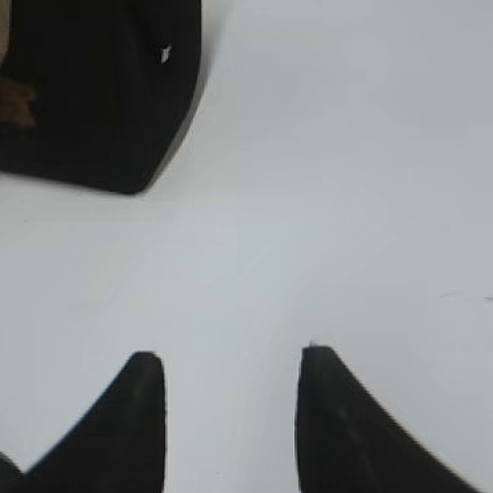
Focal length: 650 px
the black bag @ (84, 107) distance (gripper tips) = 13 inches
